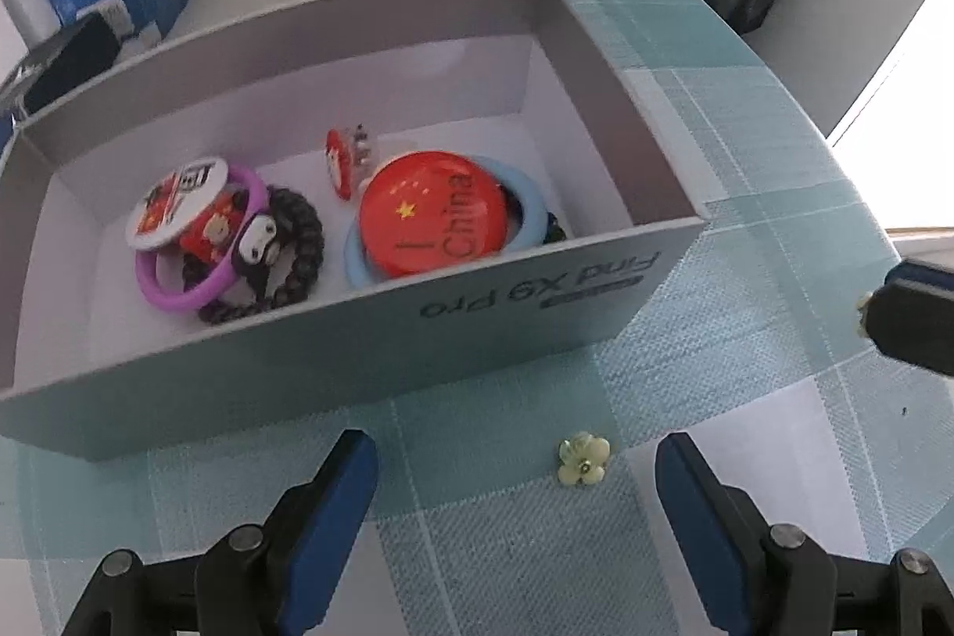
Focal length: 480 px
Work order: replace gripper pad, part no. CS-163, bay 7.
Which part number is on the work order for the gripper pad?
The part number is CS-163.
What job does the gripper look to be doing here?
Picking up or placing small trinkets
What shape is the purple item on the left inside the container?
A round ring
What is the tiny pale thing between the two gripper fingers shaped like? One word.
Flower
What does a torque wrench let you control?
It lets you control how tightly a fastener is turned.
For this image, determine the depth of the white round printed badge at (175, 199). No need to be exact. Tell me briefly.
That's 12 centimetres.
